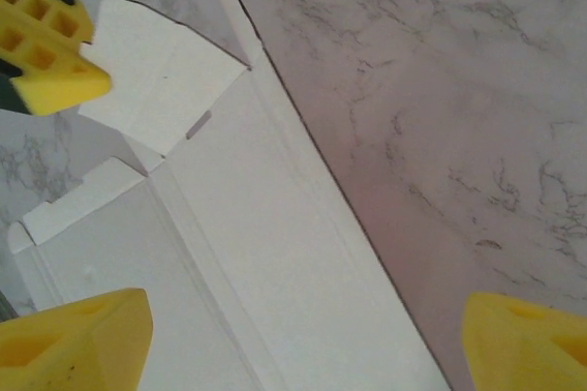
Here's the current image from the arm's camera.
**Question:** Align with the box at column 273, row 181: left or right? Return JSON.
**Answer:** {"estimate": "left"}

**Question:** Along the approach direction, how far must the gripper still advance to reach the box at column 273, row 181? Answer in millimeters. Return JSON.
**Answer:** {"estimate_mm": 95}

